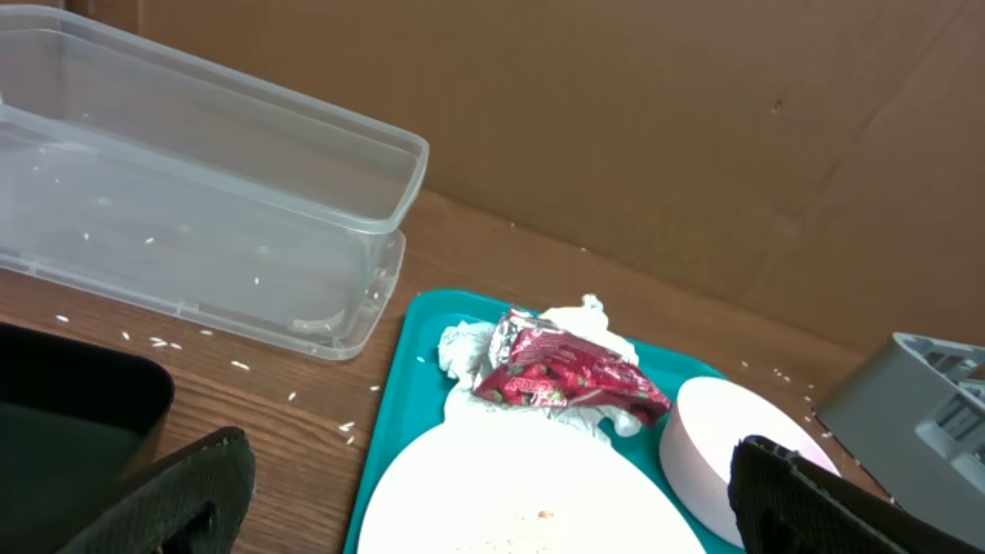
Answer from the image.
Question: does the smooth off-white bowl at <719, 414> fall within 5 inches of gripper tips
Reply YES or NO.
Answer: NO

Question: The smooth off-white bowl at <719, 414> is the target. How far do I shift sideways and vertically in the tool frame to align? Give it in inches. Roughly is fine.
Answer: Shift 6 inches right and 6 inches down.

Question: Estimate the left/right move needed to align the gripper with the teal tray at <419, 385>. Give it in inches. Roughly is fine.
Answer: For the teal tray at <419, 385>: 2 inches left.

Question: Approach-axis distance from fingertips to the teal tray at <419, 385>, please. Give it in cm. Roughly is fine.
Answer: 20 centimetres in the pointing direction.

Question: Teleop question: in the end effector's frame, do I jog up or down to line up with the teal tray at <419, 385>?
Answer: The gripper should go down.

